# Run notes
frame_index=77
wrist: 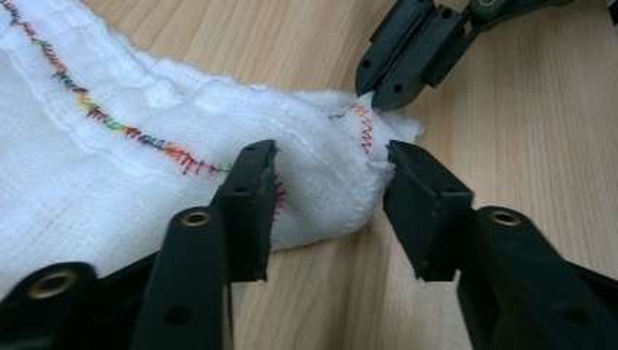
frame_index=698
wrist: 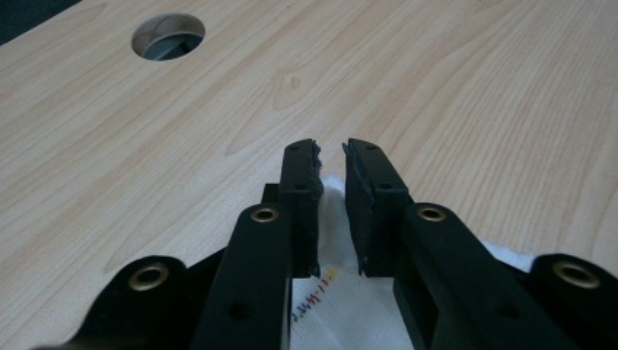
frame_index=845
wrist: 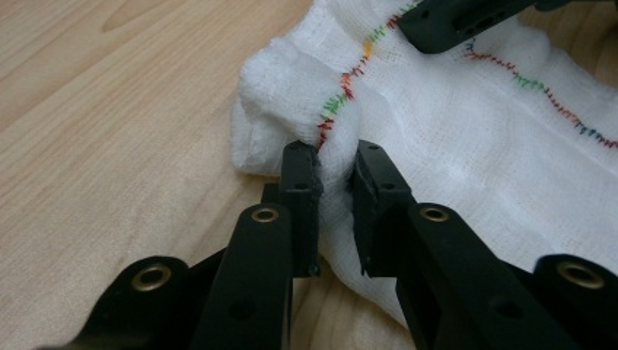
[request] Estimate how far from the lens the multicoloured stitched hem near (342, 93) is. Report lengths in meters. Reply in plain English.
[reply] 0.095 metres from the camera.
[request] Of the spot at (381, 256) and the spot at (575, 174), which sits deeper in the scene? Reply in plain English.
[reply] The spot at (575, 174) is more distant.
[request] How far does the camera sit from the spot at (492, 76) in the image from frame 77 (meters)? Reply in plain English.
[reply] Around 0.153 metres.
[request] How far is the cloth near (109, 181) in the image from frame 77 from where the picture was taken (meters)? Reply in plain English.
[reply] The depth is 0.096 metres.
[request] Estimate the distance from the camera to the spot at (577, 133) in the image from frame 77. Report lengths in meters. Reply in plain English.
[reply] I'd estimate 0.138 metres.
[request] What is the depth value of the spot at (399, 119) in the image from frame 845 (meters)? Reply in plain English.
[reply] About 0.110 metres.
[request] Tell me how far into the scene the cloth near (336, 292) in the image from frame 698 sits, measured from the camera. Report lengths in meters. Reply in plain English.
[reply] Its depth is about 0.133 metres.
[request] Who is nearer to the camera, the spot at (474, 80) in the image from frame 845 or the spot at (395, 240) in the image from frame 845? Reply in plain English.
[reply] The spot at (395, 240) in the image from frame 845.
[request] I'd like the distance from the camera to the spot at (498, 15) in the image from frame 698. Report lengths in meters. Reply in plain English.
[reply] Looks like 0.224 metres.
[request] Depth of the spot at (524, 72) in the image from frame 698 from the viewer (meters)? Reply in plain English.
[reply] The camera is 0.196 metres from the spot at (524, 72) in the image from frame 698.
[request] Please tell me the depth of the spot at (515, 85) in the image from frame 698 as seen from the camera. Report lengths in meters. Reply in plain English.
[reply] The spot at (515, 85) in the image from frame 698 sits about 0.191 metres away.
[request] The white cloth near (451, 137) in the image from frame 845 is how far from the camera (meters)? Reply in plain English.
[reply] 0.110 metres from the camera.
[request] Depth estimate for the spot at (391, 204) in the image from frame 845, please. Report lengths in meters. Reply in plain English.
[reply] 0.073 metres from the camera.
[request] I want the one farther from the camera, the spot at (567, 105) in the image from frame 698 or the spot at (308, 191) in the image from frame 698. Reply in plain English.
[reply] The farther one is the spot at (567, 105) in the image from frame 698.
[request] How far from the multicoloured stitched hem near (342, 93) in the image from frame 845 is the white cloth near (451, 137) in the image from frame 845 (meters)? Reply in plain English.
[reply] 0.044 metres
